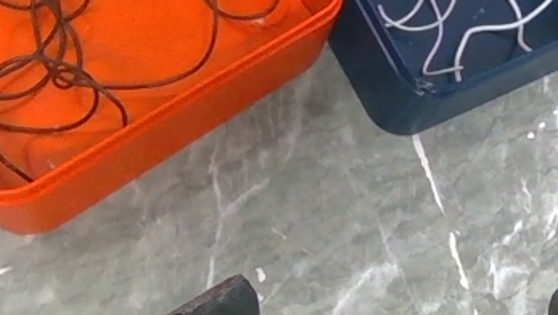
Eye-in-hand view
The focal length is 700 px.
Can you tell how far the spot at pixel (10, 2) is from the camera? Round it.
0.36 m
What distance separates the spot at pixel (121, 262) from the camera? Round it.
0.33 m
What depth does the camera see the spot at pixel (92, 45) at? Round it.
0.36 m
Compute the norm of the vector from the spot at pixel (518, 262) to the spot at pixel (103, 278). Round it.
0.21 m
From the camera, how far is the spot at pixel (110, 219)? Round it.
0.34 m
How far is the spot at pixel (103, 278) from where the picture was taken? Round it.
0.33 m
